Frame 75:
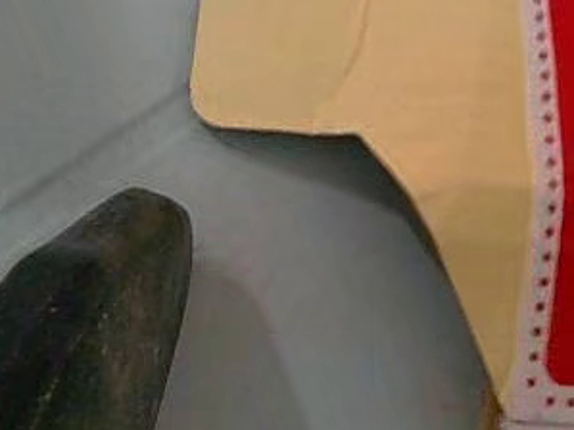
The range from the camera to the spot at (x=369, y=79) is 12 cm.
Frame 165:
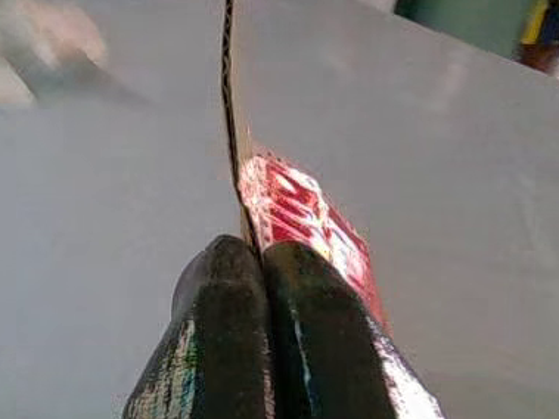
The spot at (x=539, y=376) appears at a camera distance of 25 cm.
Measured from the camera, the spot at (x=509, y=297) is 29 cm away.
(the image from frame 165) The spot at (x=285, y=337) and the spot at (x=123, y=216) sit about 23 cm from each other.
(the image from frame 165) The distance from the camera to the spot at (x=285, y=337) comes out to 7 cm.
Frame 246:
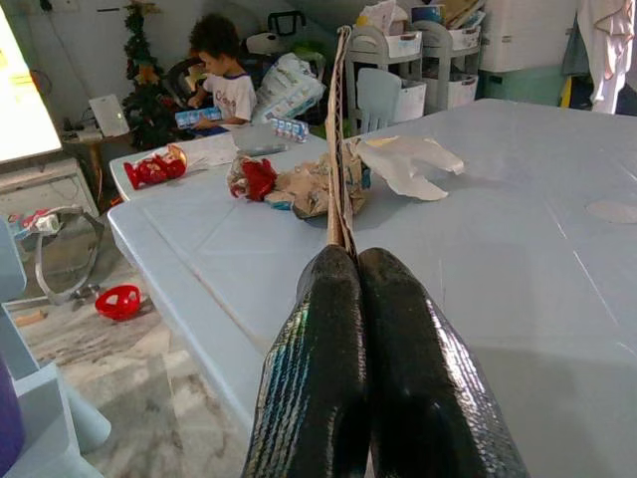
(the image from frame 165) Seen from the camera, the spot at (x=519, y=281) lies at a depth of 31 cm.
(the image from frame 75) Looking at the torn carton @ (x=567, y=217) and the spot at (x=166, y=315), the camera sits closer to the spot at (x=166, y=315).
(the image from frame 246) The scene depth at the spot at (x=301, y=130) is 145 cm.
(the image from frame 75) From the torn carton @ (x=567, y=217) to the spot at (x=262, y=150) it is 5 cm.
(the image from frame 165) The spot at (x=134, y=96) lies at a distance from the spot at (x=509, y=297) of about 26 cm.
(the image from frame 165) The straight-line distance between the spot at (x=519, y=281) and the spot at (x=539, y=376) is 6 cm.
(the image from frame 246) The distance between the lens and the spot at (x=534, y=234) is 35 cm.
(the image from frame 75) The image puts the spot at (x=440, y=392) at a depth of 12 cm.
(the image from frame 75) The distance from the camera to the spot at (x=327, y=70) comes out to 12 cm.
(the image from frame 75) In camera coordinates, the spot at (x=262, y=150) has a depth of 12 cm.
